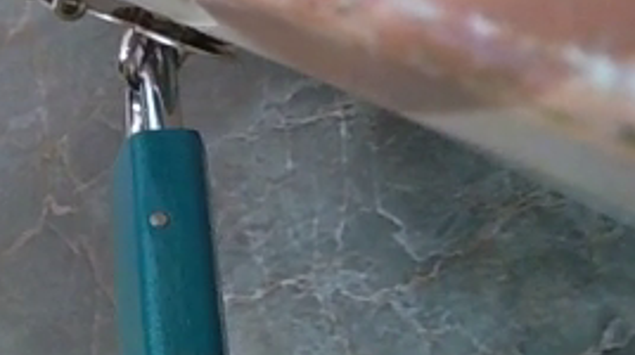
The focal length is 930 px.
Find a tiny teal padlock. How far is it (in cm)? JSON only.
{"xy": [171, 327], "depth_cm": 8.8}
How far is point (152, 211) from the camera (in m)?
0.093
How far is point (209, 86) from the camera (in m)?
0.186
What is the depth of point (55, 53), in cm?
23.9
